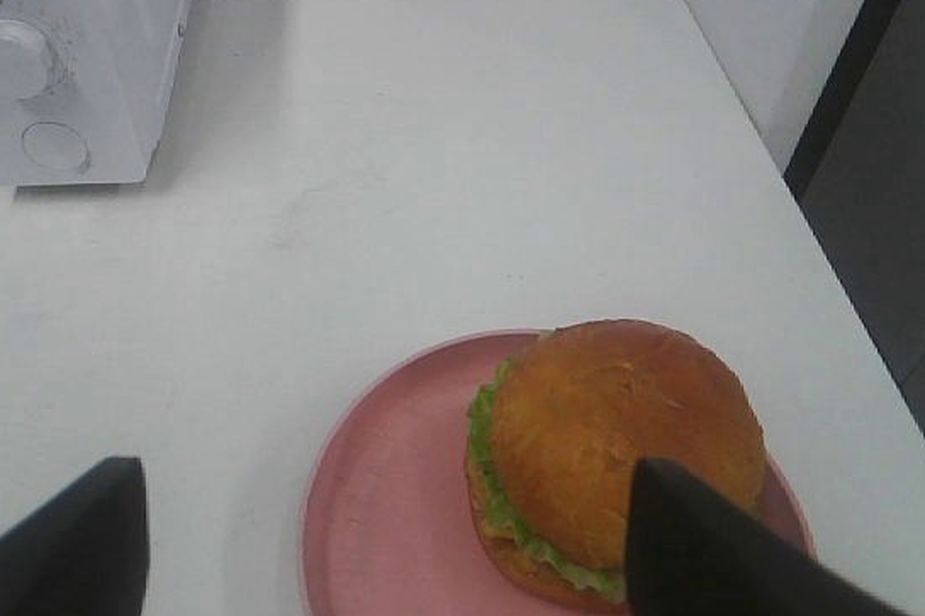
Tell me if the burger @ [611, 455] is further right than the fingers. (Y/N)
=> Y
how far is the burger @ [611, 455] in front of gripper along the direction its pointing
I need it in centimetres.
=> 15.0
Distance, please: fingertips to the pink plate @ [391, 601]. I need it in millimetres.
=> 251
